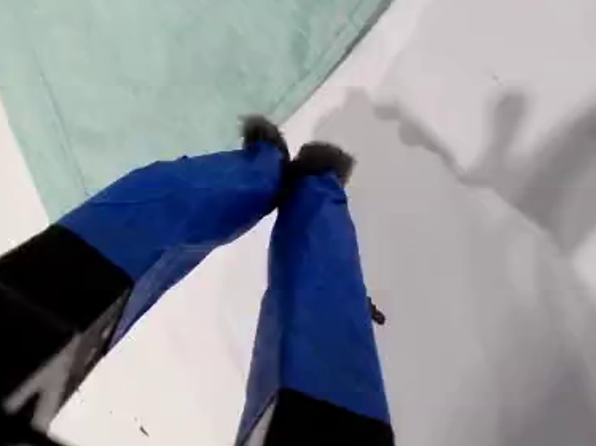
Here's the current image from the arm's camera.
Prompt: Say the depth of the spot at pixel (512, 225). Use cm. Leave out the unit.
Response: 19.5

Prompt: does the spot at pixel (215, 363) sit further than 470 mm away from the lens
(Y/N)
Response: N.

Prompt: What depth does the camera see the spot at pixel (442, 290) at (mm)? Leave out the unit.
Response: 209

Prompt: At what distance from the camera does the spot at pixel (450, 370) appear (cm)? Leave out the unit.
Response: 21.0

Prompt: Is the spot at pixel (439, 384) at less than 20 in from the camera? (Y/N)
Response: Y.

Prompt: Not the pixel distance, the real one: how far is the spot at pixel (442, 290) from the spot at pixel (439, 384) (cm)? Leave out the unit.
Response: 2.6

